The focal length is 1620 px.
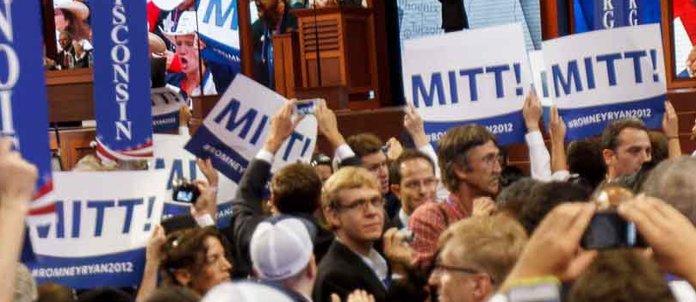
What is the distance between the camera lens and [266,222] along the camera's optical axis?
14.7 ft

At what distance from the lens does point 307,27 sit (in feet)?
51.1

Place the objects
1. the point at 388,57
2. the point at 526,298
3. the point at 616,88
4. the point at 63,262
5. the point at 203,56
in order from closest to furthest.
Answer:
the point at 526,298 → the point at 63,262 → the point at 616,88 → the point at 388,57 → the point at 203,56

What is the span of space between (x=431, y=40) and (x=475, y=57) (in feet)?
0.80

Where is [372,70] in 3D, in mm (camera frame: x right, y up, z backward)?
(239, 786, -15775)

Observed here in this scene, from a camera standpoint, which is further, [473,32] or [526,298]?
[473,32]

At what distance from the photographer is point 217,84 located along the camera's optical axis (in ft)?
64.5

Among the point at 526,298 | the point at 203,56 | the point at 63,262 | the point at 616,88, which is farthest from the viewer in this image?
the point at 203,56

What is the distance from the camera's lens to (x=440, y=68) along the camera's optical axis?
7.80 m

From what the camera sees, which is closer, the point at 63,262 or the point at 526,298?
the point at 526,298

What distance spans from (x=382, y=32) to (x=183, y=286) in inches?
475

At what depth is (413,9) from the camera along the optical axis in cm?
1708

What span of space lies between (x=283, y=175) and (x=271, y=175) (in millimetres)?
1068

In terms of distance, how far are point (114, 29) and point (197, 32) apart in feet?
42.9

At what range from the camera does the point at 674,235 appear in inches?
97.9

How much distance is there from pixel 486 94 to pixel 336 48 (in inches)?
308

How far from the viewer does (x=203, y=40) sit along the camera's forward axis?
19908 millimetres

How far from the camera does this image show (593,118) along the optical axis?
25.5 feet

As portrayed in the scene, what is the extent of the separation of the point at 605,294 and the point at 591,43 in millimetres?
5606

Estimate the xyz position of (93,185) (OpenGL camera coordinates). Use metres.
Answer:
(-0.91, -0.12, -5.82)

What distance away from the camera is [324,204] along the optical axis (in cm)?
534

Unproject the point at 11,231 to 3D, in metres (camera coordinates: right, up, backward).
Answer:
(-0.57, -0.14, -2.74)
